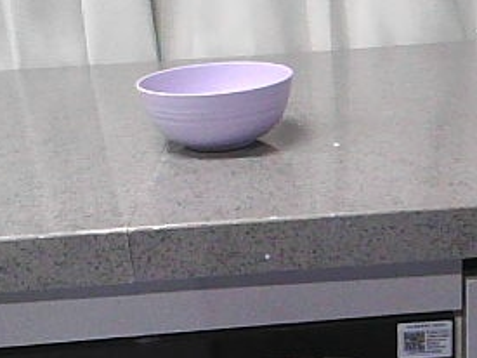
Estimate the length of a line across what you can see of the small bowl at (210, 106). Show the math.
Physical size ≈ 11.3 cm
Opposite edges: (149, 112), (287, 100)
Apparent size = √((287 - 149)² + (112 - 100)²) = 139 px
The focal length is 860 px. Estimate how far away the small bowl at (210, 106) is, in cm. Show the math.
Distance from the camera = focal length · physical size / apparent size = 860 · 11.3 / 139 = 69.9 cm
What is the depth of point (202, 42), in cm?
117.2
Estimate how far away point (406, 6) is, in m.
1.16
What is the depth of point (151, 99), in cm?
69.7
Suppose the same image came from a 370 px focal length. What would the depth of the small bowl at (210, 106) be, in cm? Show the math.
Distance from the camera = focal length · physical size / apparent size = 370 · 11.3 / 139 = 30.1 cm
